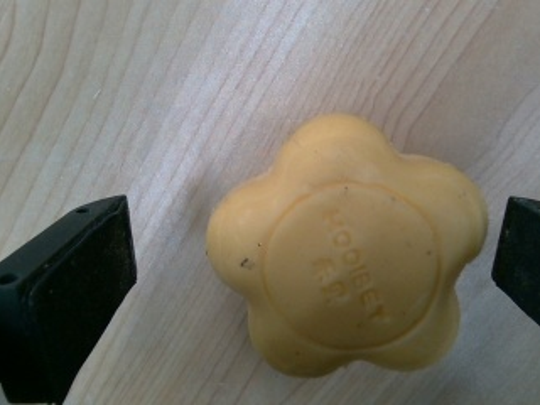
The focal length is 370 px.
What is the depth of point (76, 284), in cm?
6.8
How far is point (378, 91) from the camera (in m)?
0.106
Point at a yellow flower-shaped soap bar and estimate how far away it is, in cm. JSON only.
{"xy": [345, 237], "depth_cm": 7.9}
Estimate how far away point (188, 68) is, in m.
0.109
